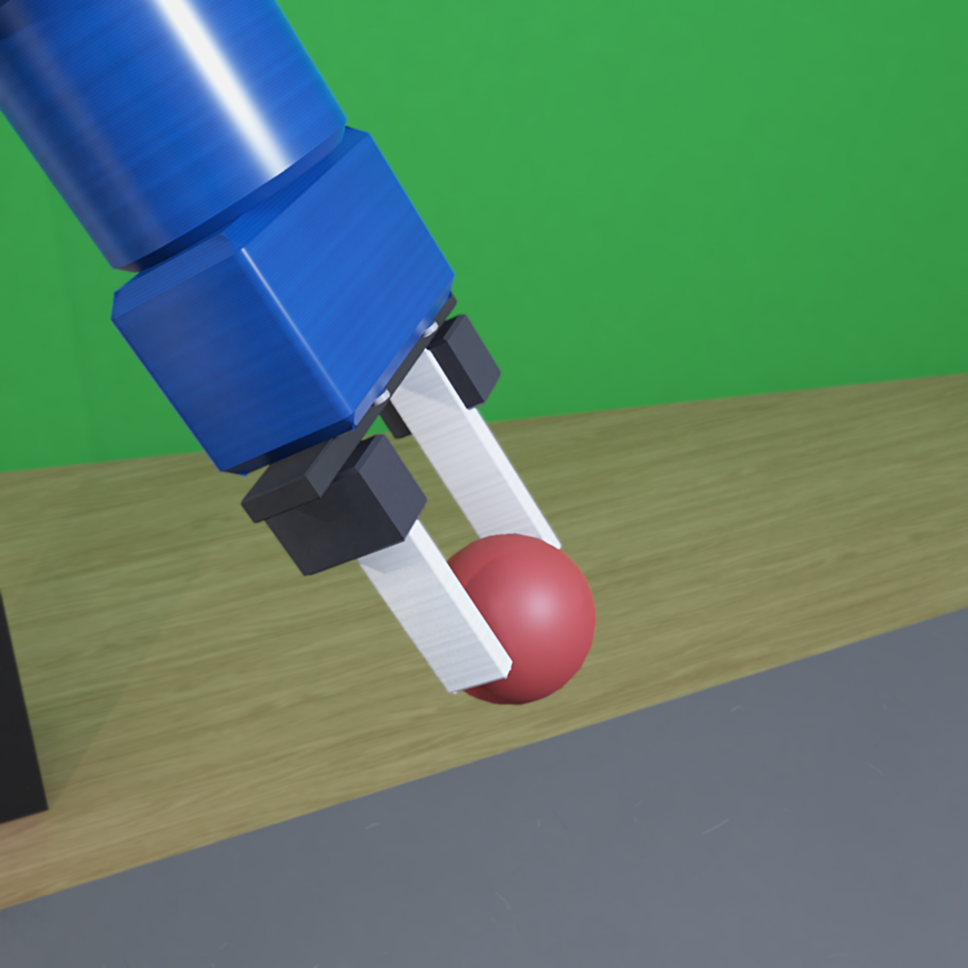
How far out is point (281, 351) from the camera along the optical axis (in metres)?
0.269

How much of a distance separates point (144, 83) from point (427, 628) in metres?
0.132

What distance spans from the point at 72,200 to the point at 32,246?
2.493 metres

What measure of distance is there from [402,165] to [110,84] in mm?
2492

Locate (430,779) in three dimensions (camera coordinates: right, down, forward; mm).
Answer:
(-28, 155, 706)

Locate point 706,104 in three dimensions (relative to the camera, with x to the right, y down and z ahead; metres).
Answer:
(0.454, -0.776, 2.755)

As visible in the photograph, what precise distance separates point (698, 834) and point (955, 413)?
8.382 feet

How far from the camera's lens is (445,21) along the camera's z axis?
2569 millimetres

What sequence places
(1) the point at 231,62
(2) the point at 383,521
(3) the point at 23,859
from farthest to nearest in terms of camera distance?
(3) the point at 23,859 > (2) the point at 383,521 > (1) the point at 231,62

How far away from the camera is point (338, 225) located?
0.956 feet

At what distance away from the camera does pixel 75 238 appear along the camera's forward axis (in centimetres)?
261.9

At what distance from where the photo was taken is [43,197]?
2569 mm

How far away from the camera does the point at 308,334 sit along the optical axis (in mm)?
269

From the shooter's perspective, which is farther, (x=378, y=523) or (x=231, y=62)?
(x=378, y=523)

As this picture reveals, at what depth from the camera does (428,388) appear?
334 millimetres

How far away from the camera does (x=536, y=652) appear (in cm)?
31.8

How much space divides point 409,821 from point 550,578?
390 mm

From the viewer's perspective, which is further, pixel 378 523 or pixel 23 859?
pixel 23 859

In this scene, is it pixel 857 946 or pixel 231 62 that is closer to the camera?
pixel 231 62

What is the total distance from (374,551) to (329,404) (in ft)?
0.116

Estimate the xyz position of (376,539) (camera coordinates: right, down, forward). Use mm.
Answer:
(-23, 12, 286)

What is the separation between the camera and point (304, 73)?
0.911ft

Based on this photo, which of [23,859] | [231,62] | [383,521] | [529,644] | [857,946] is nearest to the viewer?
[231,62]
